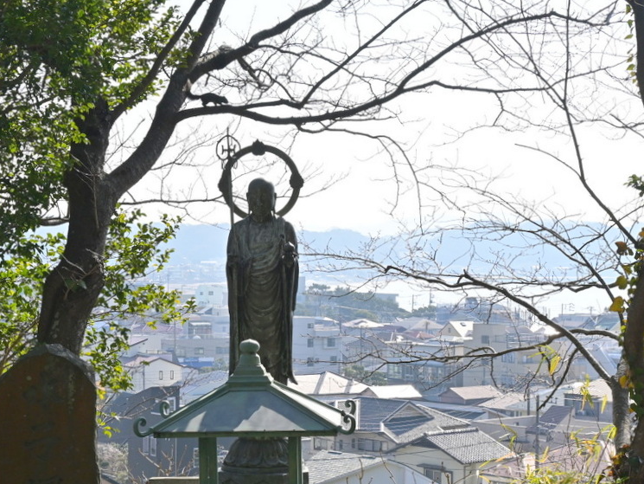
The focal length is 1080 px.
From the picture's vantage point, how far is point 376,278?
10616 mm

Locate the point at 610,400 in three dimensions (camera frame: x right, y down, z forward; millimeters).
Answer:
(3002, 1652, 11440)

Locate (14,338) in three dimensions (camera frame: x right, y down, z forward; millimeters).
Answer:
(-3329, 1047, 11476)

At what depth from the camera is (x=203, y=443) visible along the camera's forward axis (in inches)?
214

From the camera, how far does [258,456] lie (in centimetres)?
771

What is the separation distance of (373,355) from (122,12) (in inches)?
160

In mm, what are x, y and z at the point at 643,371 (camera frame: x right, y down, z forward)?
(2791, 1131, 9574)

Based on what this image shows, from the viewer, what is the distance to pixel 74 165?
10878mm

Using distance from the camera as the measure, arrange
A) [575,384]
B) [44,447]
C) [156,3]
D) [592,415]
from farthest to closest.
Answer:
1. [592,415]
2. [575,384]
3. [156,3]
4. [44,447]

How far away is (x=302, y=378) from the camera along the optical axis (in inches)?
588

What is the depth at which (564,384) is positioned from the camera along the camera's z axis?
12.5 meters

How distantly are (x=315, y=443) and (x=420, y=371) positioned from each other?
2.24 metres

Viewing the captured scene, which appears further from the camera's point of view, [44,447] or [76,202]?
[76,202]

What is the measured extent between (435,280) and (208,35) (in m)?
3.95

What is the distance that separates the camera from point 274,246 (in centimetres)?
850

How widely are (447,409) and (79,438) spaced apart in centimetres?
1065

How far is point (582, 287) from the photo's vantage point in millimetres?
10264

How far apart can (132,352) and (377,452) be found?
1364 centimetres

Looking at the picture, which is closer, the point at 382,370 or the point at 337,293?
the point at 337,293

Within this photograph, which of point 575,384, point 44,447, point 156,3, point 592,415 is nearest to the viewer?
point 44,447

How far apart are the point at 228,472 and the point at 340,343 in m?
9.06

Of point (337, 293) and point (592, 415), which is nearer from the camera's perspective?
point (337, 293)

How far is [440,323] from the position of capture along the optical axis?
19720 millimetres
